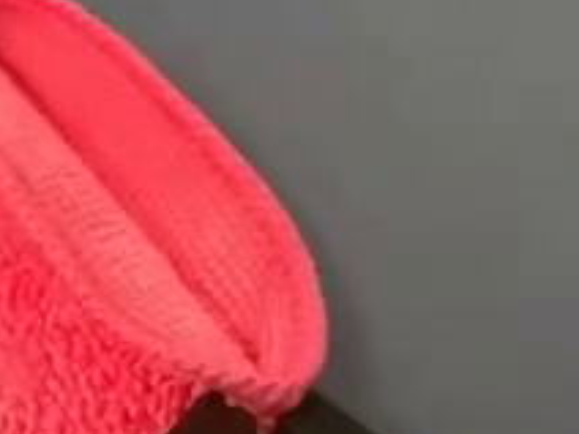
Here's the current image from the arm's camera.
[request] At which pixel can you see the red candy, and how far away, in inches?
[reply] There isn't a red candy in this view.
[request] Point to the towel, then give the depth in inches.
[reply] column 236, row 364, 4.4 inches
